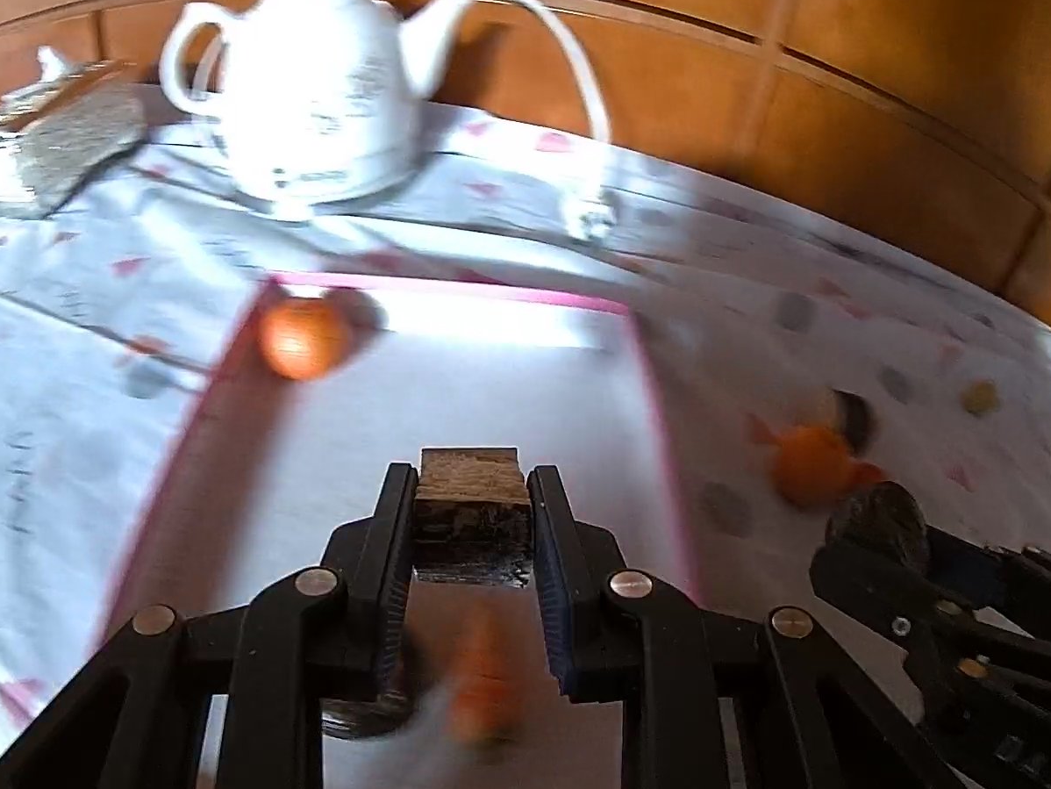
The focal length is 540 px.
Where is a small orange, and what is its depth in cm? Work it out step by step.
Position in the image: (305, 337)
Edges: (304, 297), (304, 380)
Size in pixels = 380 - 297 = 83 px
Real size ≈ 3.8 cm
Depth = focal length · real size / size in pixels = 540 · 3.8 / 83 = 24.7 cm
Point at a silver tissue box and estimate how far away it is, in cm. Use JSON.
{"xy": [32, 147], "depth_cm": 32.7}
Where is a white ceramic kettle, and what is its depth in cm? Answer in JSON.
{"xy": [325, 79], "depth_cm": 31.2}
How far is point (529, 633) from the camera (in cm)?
16.8
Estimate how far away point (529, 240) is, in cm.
36.4
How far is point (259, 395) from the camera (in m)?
0.238
